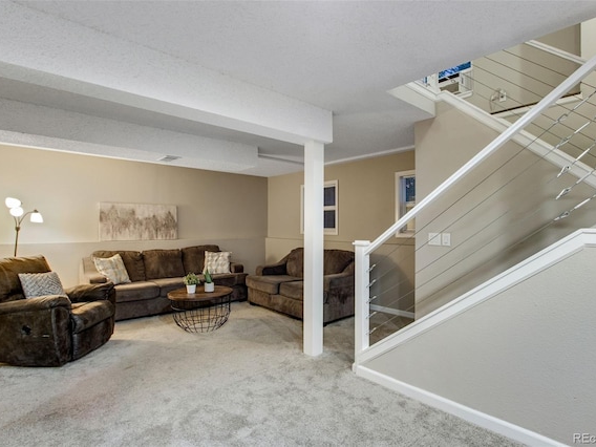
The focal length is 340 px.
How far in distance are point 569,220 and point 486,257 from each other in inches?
26.1

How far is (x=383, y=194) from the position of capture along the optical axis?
511 centimetres

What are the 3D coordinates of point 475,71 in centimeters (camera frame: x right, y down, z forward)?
(199, -170, 378)

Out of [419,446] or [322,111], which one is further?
[322,111]

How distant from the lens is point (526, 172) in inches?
110

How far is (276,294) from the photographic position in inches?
195

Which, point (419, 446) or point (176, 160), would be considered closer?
point (419, 446)

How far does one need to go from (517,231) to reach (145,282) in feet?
15.4

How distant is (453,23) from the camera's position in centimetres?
187

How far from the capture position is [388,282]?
4.98 meters

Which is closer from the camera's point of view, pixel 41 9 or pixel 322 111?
pixel 41 9

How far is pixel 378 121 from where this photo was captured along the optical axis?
11.6ft

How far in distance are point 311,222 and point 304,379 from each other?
139 cm

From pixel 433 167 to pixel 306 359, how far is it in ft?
7.48

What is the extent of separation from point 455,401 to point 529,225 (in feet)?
5.01

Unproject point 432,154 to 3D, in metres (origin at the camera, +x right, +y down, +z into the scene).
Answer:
(1.37, -0.70, 3.43)

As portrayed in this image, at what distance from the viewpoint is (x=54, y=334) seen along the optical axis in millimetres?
3141

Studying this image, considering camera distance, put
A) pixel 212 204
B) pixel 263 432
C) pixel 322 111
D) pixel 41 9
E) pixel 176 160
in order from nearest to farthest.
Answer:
pixel 41 9 < pixel 263 432 < pixel 322 111 < pixel 176 160 < pixel 212 204

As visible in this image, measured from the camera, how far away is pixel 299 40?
6.72 ft

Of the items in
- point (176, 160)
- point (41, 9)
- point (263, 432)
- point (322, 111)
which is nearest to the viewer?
point (41, 9)

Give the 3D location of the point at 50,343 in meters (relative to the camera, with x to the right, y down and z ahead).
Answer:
(-2.24, 1.09, 3.14)

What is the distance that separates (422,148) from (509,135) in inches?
56.0

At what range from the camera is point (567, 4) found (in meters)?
1.72
